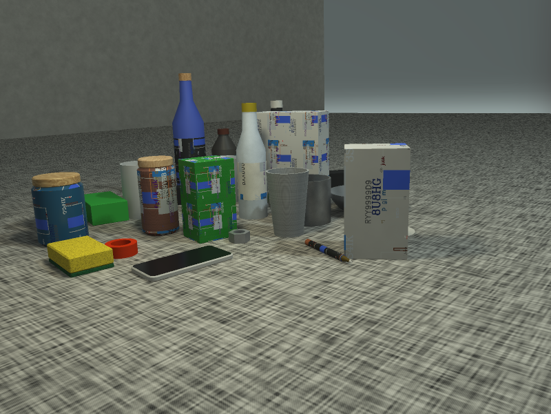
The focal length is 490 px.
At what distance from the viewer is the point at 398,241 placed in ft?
2.395

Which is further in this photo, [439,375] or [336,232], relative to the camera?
[336,232]

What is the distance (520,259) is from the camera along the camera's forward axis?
0.722 metres

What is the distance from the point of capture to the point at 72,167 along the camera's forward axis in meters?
1.862

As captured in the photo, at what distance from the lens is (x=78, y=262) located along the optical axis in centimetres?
70.5

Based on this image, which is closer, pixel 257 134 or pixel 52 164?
pixel 257 134

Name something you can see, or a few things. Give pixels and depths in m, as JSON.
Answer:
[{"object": "bottle", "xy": [251, 168], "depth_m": 0.977}, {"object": "cup", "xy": [288, 200], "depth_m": 0.845}, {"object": "nut", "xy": [239, 236], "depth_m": 0.837}]

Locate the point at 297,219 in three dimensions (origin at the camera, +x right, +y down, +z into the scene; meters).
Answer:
(0.039, 0.021, 0.861)

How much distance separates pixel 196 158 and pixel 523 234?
58.1cm

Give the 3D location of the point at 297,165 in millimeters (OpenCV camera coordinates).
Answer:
(48, -89, 1051)

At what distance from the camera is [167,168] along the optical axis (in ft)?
2.896

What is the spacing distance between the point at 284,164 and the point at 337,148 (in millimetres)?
1221

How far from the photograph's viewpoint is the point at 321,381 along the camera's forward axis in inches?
16.99

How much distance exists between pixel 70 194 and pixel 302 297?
46.6 cm

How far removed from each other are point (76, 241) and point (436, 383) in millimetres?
583

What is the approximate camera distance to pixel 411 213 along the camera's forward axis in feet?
3.317

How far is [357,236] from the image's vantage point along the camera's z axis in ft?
2.417

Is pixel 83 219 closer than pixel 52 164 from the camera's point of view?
Yes
